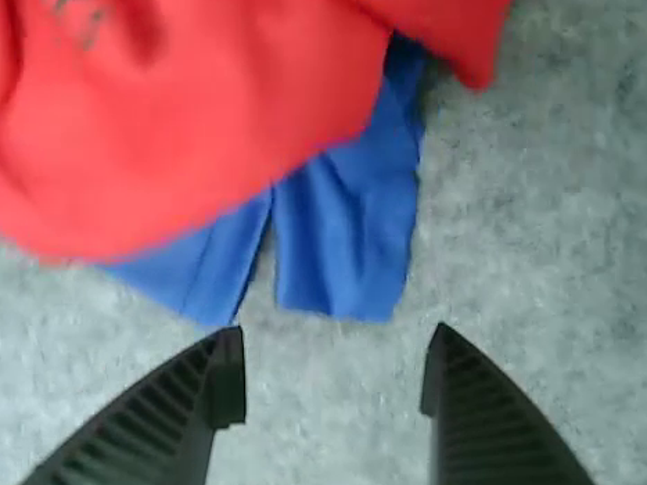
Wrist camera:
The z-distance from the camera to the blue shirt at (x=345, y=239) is 8.2 inches.
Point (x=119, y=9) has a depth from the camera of 5.9 inches.
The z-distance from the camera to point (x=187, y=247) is 8.3 inches.
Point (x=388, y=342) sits 9.5 inches from the camera.
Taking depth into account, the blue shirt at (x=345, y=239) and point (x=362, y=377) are 2.6 inches apart.
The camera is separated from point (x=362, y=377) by 9.6 inches.
